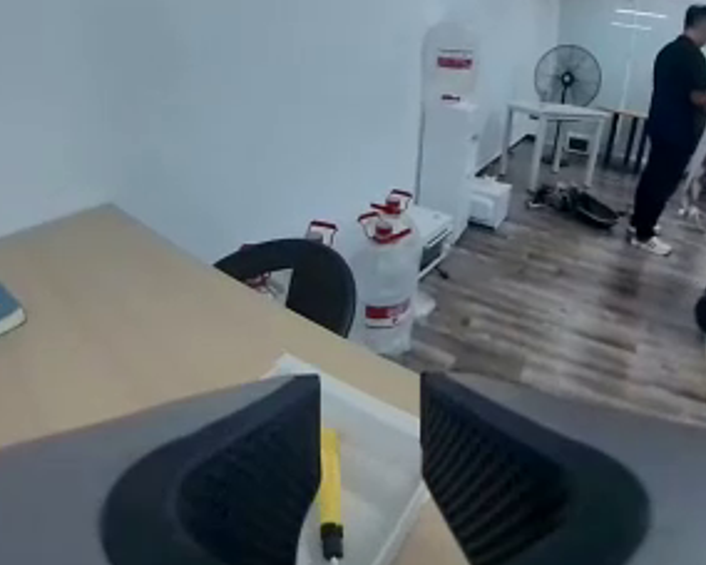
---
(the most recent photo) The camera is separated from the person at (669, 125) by 1.8 meters.
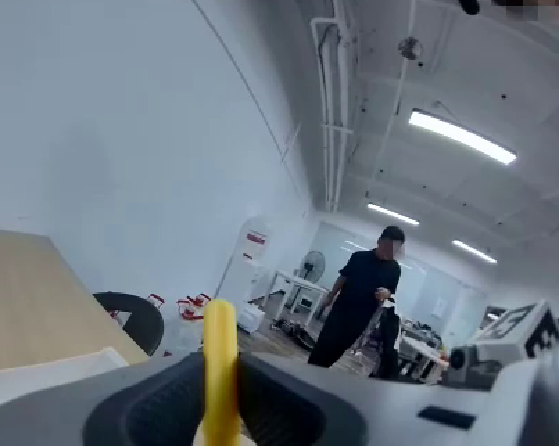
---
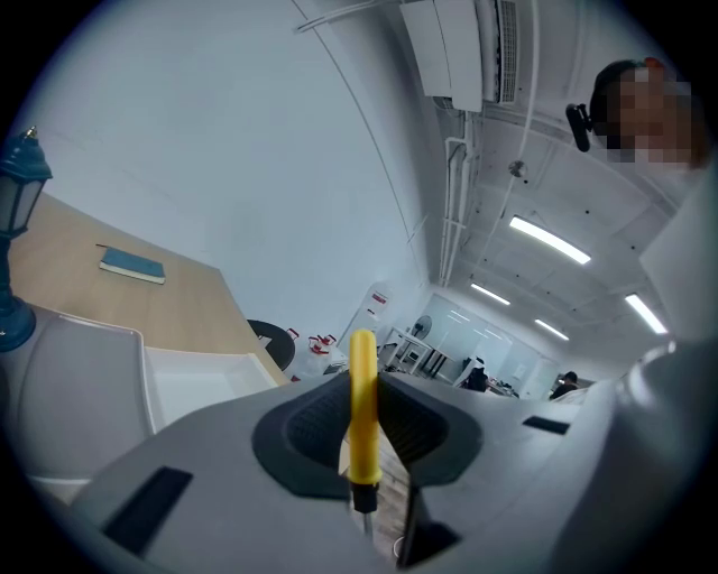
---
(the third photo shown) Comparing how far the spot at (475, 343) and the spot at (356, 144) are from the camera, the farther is the spot at (475, 343).
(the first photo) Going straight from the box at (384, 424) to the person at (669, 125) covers 2.7 meters.
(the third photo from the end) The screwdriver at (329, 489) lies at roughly 0.3 meters from the camera.
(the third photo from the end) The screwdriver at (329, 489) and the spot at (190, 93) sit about 1.0 meters from each other.
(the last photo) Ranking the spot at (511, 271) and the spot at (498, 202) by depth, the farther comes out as the spot at (511, 271).
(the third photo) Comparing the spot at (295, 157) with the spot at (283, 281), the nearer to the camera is the spot at (295, 157).
